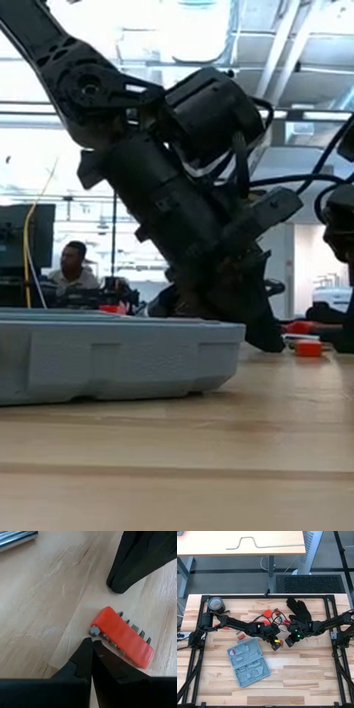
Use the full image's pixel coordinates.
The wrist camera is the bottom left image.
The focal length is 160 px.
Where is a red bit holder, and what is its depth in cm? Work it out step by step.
Pixel: (123, 637)
Edges: (96, 616), (152, 656)
Apparent span = √((152 - 96)² + (656 - 616)²) = 69 px
Real span ≈ 5.2 cm
Distance = focal length × real span / apparent span = 160 × 5.2 / 69 = 12.1 cm
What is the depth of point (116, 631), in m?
0.11
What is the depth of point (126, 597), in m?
0.13
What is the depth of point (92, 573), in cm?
12.6
